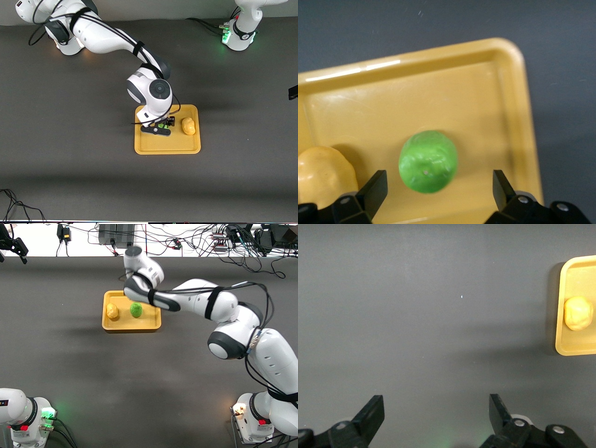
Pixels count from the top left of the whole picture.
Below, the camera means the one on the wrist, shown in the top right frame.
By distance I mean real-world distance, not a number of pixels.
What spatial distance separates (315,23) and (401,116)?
175 millimetres

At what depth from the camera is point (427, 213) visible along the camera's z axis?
0.910 feet

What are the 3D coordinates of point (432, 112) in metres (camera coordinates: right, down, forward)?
(-0.024, 0.000, 0.262)

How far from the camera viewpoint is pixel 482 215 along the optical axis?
0.902ft

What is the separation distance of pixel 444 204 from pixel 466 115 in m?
0.140

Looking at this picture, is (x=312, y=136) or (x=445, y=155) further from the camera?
(x=312, y=136)

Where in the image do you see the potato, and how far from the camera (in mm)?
[324, 175], 214 mm

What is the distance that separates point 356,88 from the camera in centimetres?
25.8

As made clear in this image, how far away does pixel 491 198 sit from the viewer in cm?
27.6

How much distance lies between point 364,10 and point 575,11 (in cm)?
29.8

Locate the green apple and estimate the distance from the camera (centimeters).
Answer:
(428,160), 19.9 centimeters

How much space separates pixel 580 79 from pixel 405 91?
0.844ft

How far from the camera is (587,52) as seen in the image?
26.0 cm

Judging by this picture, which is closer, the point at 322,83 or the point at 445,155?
the point at 445,155

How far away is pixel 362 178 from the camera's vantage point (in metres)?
0.270

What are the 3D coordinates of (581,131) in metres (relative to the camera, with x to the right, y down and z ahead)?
(0.204, 0.029, 0.272)

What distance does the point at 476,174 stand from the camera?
0.272 m

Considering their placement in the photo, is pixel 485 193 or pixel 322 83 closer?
pixel 322 83

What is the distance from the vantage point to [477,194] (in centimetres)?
27.5
